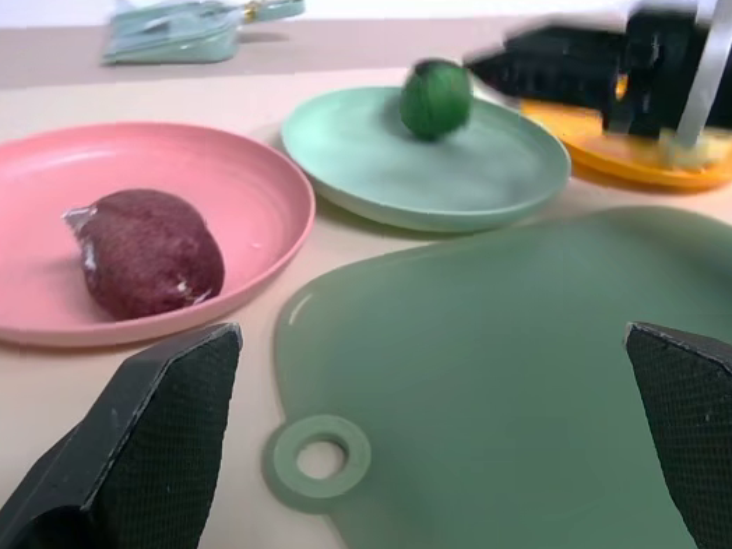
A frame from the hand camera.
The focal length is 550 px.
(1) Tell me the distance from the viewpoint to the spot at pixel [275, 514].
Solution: 18.0 centimeters.
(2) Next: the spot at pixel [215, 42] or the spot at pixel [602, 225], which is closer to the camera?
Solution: The spot at pixel [602, 225].
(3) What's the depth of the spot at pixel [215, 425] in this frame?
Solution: 8.9 centimeters.
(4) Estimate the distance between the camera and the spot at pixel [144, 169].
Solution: 34.2 centimeters.
